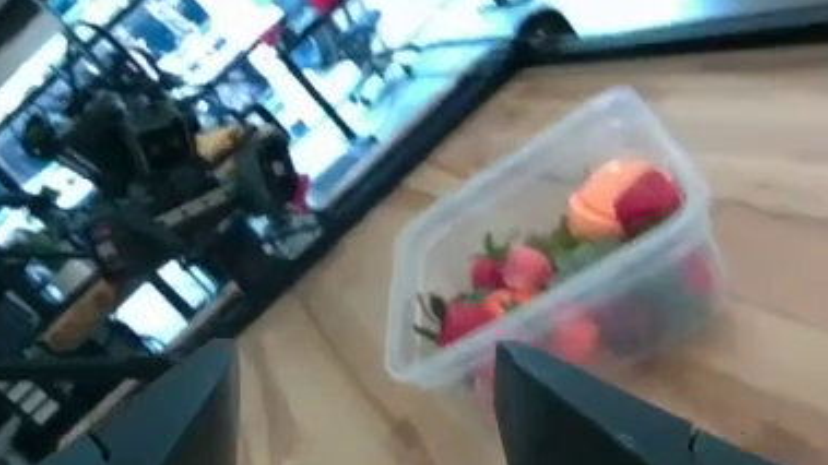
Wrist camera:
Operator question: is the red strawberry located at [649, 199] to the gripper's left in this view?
no
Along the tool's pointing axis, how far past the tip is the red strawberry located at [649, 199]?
0.252 meters
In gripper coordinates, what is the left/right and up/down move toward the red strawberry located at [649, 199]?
right 0.157 meters, then down 0.046 meters
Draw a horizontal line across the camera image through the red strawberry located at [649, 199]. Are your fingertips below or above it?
below
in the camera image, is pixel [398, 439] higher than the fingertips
no
